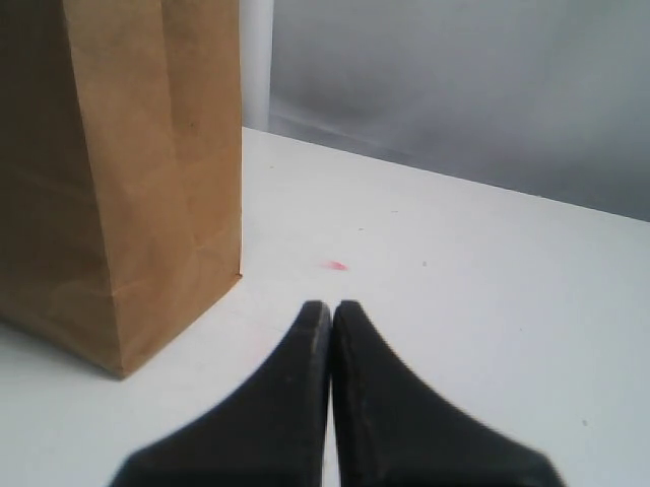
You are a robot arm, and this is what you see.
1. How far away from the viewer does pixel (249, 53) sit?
0.840 meters
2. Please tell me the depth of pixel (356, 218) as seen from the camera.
0.580 meters
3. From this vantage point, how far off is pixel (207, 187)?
0.377 meters
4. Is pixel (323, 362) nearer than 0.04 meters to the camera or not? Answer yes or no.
no
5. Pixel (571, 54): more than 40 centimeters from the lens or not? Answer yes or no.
yes
